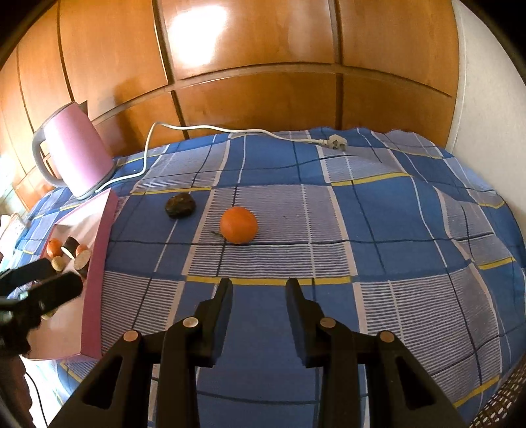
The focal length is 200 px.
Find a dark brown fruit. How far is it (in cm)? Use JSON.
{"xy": [180, 205], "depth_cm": 25.4}
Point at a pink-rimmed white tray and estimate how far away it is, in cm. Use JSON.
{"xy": [98, 263], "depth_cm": 19.5}
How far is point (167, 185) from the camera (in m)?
0.32
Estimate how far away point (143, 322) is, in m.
0.16
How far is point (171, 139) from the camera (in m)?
0.47
